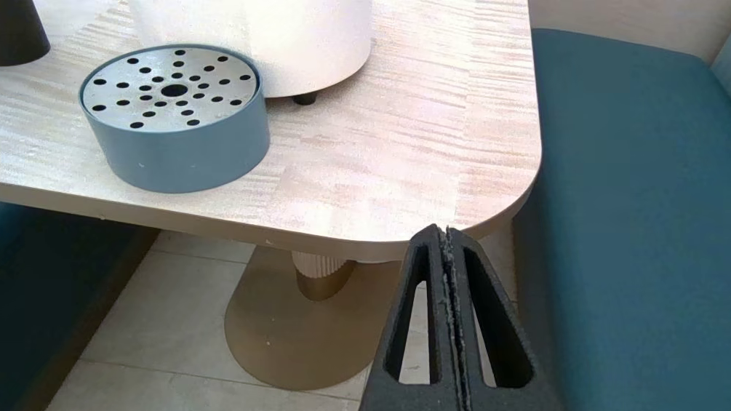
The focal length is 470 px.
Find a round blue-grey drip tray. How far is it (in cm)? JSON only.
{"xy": [176, 117], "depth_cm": 30.4}
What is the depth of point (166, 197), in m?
0.323
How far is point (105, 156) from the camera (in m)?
0.317
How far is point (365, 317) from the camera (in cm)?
114.6
